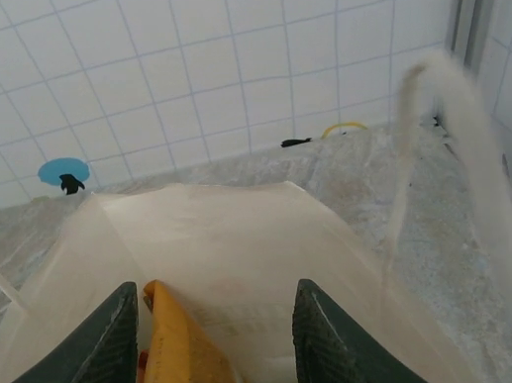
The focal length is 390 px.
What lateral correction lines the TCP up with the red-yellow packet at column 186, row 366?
Left 1.5 cm.

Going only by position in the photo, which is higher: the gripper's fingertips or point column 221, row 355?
The gripper's fingertips.

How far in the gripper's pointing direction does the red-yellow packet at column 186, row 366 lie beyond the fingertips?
7.4 cm.

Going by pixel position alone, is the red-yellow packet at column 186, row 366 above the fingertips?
No.

